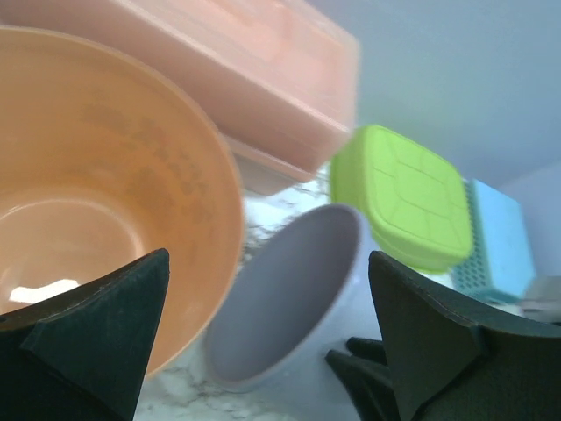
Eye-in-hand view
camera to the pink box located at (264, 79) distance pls 38.0 cm.
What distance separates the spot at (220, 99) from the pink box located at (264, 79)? 5.7 cm.
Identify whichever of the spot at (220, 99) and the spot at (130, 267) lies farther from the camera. The spot at (220, 99).
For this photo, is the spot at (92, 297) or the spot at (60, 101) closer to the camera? The spot at (92, 297).
